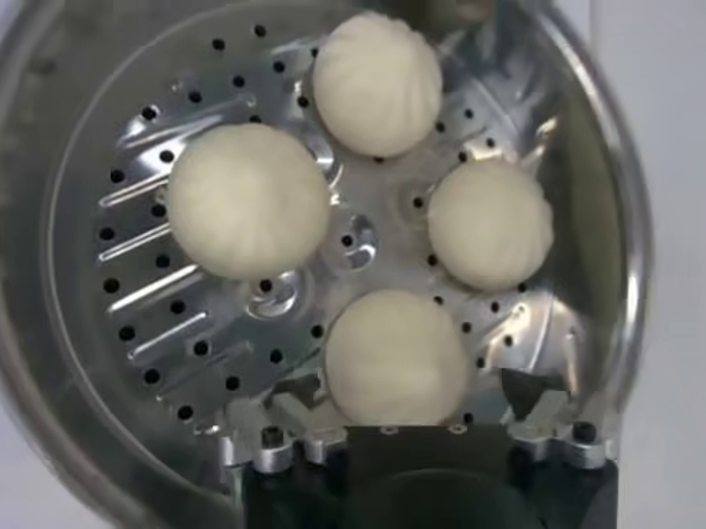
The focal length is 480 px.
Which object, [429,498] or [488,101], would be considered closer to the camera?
[429,498]

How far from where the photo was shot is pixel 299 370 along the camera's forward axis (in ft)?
0.817

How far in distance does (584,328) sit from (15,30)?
28.9 centimetres

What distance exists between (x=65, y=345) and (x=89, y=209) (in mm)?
64

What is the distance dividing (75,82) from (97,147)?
0.096 ft

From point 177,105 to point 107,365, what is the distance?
0.132 meters

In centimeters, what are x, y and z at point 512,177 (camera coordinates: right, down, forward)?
(9.1, -4.9, 26.3)

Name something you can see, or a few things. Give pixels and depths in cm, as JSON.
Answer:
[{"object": "tray", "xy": [143, 302], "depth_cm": 23.2}]

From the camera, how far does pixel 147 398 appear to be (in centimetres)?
22.3

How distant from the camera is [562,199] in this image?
0.926 ft

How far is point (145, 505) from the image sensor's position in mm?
168

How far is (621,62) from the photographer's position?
504 mm

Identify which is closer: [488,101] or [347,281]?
[347,281]

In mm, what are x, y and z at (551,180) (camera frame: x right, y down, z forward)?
(124, -52, 287)

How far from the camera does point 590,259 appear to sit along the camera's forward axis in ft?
0.879

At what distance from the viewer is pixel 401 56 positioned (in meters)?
0.241

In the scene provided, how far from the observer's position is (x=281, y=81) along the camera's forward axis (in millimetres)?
270

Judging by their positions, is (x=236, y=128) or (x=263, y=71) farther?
(x=263, y=71)
